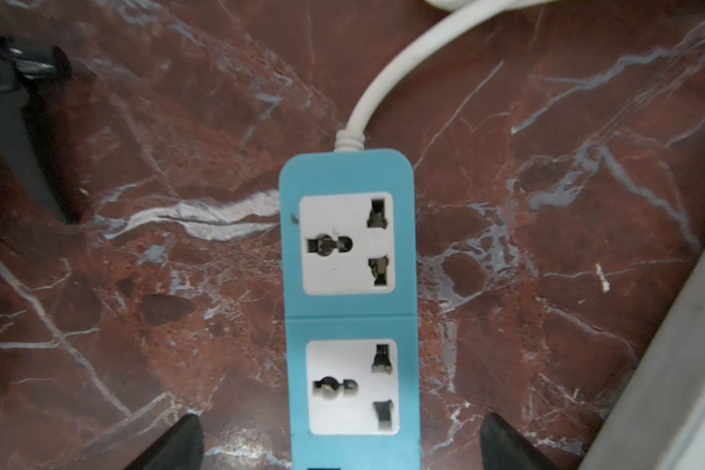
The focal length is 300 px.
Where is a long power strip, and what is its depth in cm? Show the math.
Position in the image: (347, 193)
Edge pixels: (287, 342), (417, 338)
Size in the image = √((417 − 287)² + (342 − 338)²) = 130 px
Actual size ≈ 5.0 cm
Distance from the camera = focal length × actual size ÷ size in the image = 300 × 5.0 ÷ 130 = 11.5 cm
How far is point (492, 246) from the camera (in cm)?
13.2
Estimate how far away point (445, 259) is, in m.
0.135
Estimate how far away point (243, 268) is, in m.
0.143
